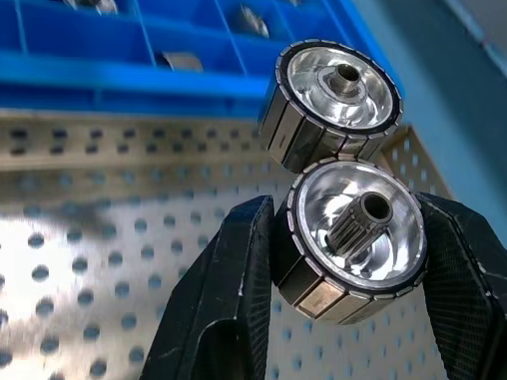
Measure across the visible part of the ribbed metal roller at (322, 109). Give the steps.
Real span ≈ 3.4 cm
Endpoints: (267, 93), (393, 131)
Span in pixels = √((393 - 267)² + (131 - 93)²) = 132 px
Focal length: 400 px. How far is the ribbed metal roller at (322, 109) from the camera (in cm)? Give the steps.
Depth = focal length × real span / span in pixels = 400 × 3.4 / 132 = 10.3 cm
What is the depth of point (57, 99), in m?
0.164
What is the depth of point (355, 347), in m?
0.224
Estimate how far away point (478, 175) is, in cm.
39.0
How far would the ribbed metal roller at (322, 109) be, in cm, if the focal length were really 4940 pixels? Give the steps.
Depth = focal length × real span / span in pixels = 4940 × 3.4 / 132 = 127.2 cm
